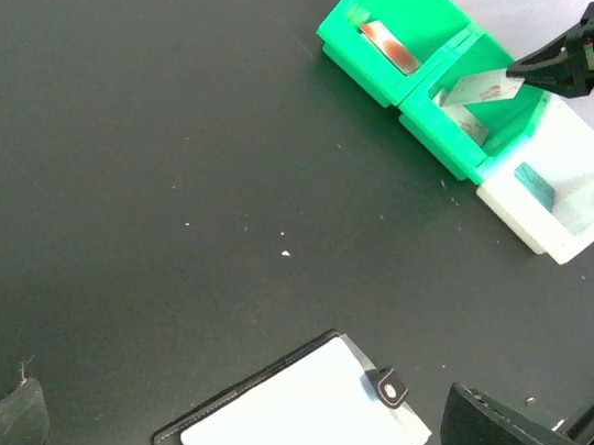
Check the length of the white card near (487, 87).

8.7 centimetres

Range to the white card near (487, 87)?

50.5 centimetres

